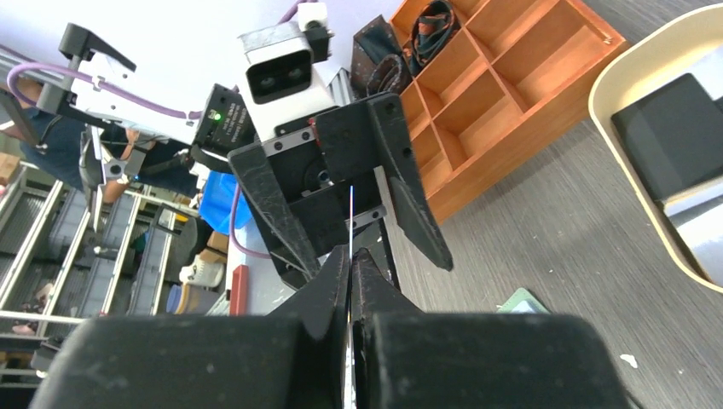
- Along the gripper's forward direction, how far do the fingertips have left to the tray at pixel column 503, row 81?
- 0.25 metres
- What's the sideways correction so the jaws line up with the tray at pixel column 503, row 81?
- 0.15 metres to the right
